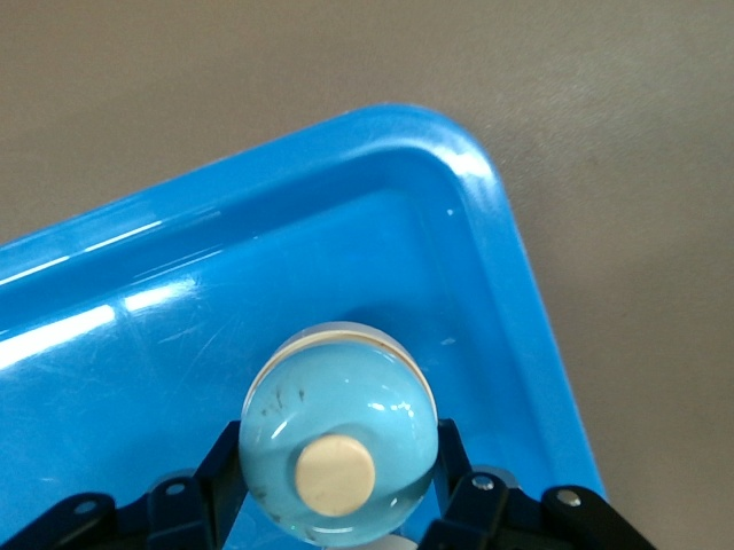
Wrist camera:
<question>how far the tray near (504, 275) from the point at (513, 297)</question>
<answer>Roughly 0.3 inches.</answer>
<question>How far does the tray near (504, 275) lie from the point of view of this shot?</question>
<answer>Its depth is about 5.6 inches.</answer>
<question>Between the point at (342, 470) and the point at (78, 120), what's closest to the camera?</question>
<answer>That's the point at (342, 470).</answer>
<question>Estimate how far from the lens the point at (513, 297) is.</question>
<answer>About 5.7 inches.</answer>
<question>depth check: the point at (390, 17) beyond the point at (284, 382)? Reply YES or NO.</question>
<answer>YES</answer>
